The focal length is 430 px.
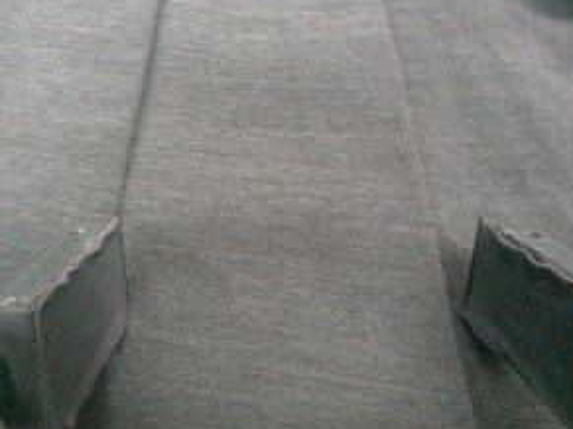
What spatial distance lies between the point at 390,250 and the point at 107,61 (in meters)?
0.125

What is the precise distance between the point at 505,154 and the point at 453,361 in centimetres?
8.0

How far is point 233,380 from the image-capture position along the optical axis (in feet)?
0.295

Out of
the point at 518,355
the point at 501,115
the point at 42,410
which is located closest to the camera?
the point at 42,410

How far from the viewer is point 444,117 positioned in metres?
0.145

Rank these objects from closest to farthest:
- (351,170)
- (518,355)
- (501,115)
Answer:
(518,355) < (351,170) < (501,115)

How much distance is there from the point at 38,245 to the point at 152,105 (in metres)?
0.059

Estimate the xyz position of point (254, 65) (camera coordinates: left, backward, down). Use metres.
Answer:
(0.012, -0.159, -0.055)

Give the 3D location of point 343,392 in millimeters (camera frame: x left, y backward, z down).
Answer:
(-12, -90, 37)

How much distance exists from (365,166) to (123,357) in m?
0.082

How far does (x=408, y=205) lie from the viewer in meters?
0.117

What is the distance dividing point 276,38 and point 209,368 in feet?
0.420

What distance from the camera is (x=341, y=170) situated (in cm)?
12.4

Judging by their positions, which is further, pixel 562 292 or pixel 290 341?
pixel 290 341

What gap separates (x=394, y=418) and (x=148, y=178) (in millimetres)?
84

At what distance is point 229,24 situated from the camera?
0.557 ft

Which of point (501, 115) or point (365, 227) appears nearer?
point (365, 227)

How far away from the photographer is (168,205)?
109mm

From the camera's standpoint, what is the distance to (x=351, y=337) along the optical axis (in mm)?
96

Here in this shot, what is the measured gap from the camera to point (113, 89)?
146mm

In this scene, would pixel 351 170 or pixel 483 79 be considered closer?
pixel 351 170

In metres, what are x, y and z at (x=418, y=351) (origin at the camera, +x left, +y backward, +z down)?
(-0.029, -0.095, 0.030)

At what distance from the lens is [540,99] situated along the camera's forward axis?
15.6 centimetres
